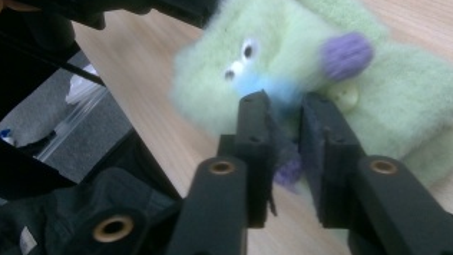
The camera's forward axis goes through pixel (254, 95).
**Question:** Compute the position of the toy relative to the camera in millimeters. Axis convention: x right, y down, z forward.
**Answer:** (9, -16, 100)

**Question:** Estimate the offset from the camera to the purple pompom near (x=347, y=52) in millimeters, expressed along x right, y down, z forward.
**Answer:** (26, -12, 86)

